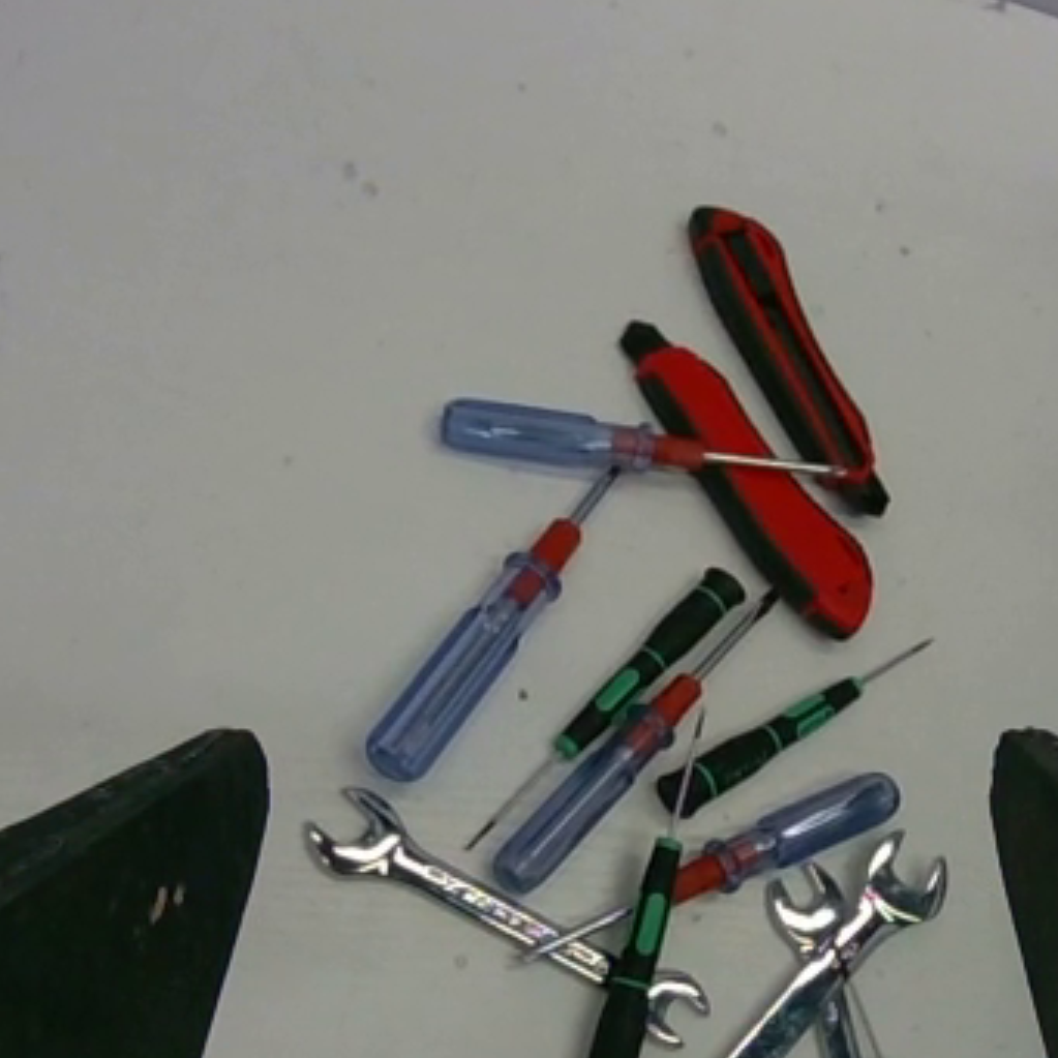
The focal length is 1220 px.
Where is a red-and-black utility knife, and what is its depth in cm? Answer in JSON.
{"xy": [743, 268], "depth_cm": 52.7}
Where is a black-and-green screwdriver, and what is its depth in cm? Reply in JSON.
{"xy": [743, 755], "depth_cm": 44.8}
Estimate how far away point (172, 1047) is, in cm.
12.2
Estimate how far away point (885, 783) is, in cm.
46.0
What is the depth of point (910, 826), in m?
0.48
